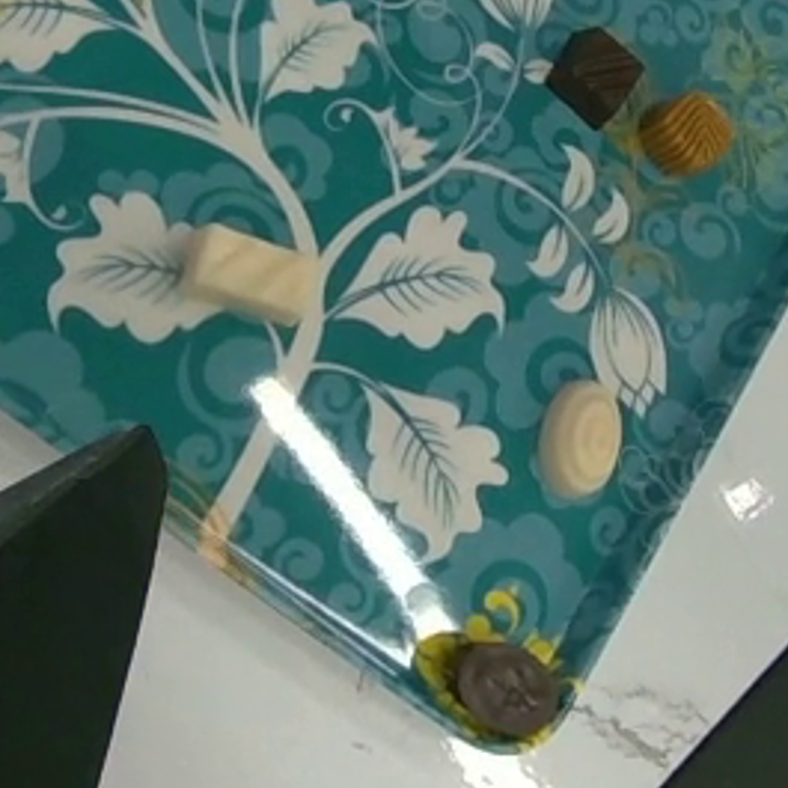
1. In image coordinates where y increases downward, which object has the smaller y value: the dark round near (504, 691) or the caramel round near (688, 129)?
the caramel round
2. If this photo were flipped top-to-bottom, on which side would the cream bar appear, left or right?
left
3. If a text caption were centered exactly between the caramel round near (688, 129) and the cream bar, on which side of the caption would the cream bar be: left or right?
left
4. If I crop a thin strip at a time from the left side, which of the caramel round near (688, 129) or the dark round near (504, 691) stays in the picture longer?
the caramel round
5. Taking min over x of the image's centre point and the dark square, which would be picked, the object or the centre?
the centre
